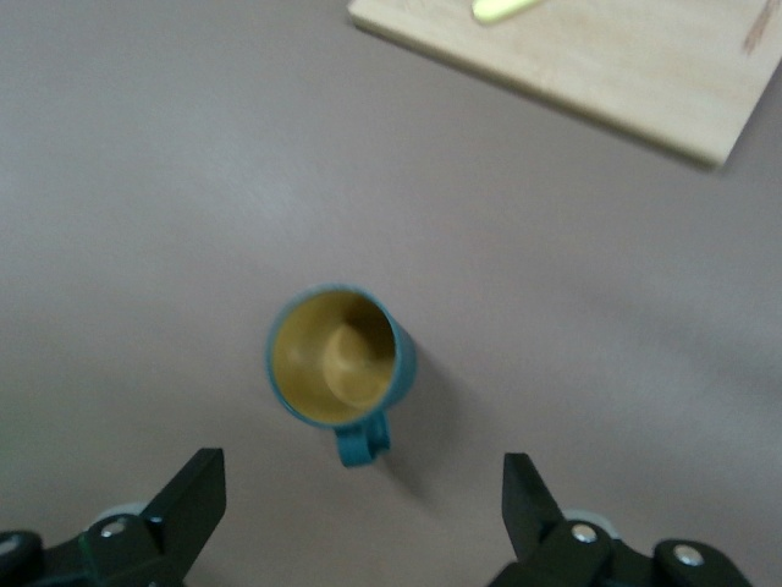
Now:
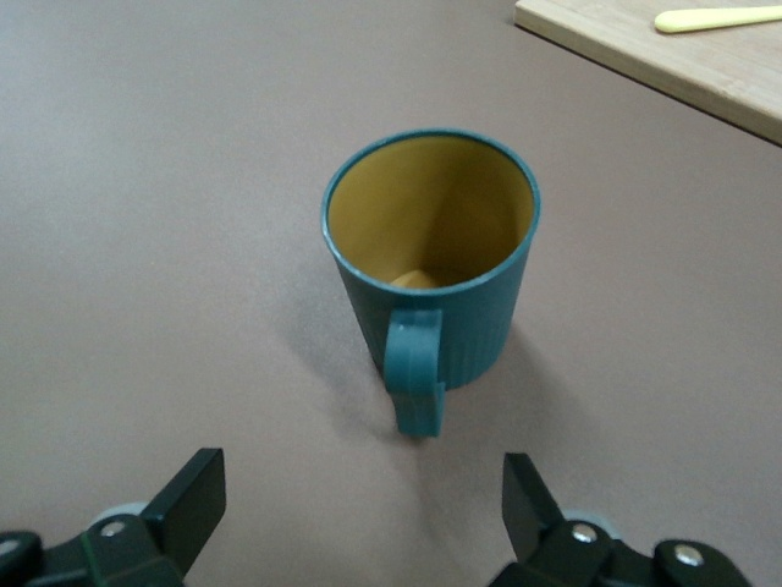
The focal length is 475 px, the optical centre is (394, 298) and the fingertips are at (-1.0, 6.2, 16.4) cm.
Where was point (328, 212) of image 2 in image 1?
[270, 362]
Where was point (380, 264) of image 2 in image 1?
[316, 340]
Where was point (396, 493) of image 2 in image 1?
[375, 480]
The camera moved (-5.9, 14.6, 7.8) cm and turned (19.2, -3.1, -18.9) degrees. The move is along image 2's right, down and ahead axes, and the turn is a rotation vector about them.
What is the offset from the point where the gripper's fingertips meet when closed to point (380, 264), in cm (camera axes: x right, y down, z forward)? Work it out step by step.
Match in image 1: (316, 340)
Lens distortion: small
Corrected for the turn = (316, 340) rotated by (-19.2, 3.1, 18.9) degrees = (299, 481)
Shift in y = 481 - 264 = 217 px
Pixels from centre = 481 - 298 = 183 px
Depth = (focal length * move down - pixels from centre * move ahead) / shift = (475 * 14.6 - 183 * 7.8) / 217 = (6935 - 1427.4) / 217 = 5507.6 / 217 = 25.4 cm
Right of the camera = (x - centre x) * depth / focal length = (380 - 394) * 25.4 / 475 = -0.7 cm
Down from the camera = (y - centre y) * depth / focal length = (264 - 298) * 25.4 / 475 = -1.8 cm
Offset = (right, down, depth) - fingertips = (-0.7, -1.8, 25.4) - (-1.0, 6.2, 16.4) = (0.3, -8.0, 9.0) cm
Between the fingers? no
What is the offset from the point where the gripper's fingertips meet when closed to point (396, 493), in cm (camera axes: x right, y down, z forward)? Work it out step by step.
Match in image 1: (375, 480)
Lens distortion: small
Corrected for the turn = (375, 480) rotated by (-19.2, 3.1, 18.9) degrees = (299, 677)
Shift in y = 677 - 493 = 184 px
Pixels from centre = 677 - 298 = 379 px
Depth = (focal length * move down - pixels from centre * move ahead) / shift = (475 * 14.6 - 379 * 7.8) / 184 = (6935 - 2956.2) / 184 = 3978.8 / 184 = 21.6 cm
Right of the camera = (x - centre x) * depth / focal length = (396 - 394) * 21.6 / 475 = 0.1 cm
Down from the camera = (y - centre y) * depth / focal length = (493 - 298) * 21.6 / 475 = 8.9 cm
Offset = (right, down, depth) - fingertips = (0.1, 8.9, 21.6) - (-1.0, 6.2, 16.4) = (1.1, 2.7, 5.2) cm
Between the fingers? no
